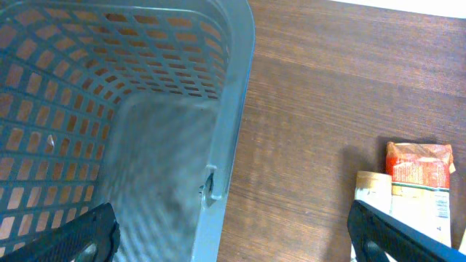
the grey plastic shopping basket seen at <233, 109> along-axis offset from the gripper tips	6.9 centimetres
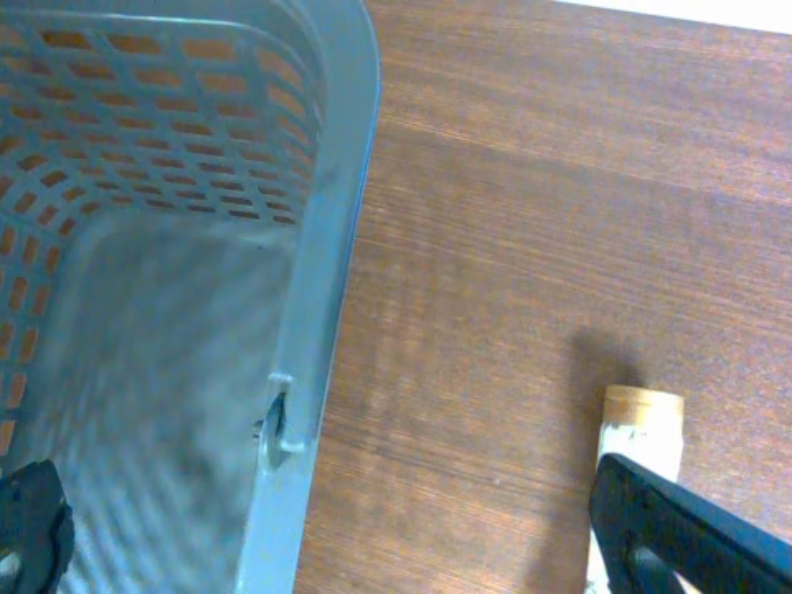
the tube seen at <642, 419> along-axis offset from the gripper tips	21.8 centimetres
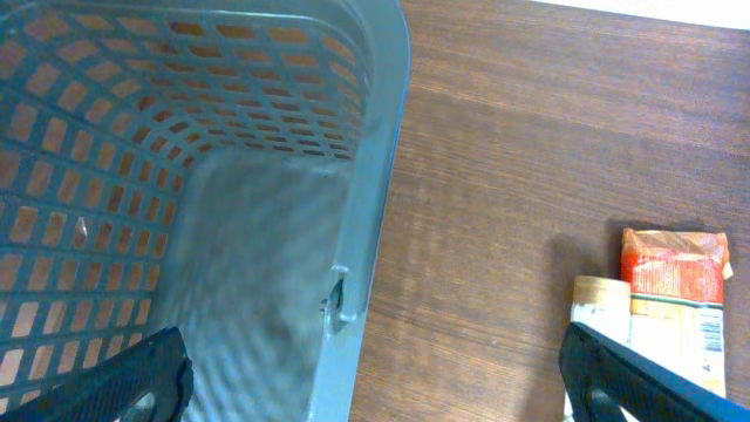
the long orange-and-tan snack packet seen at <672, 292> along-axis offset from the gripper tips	21.6 centimetres
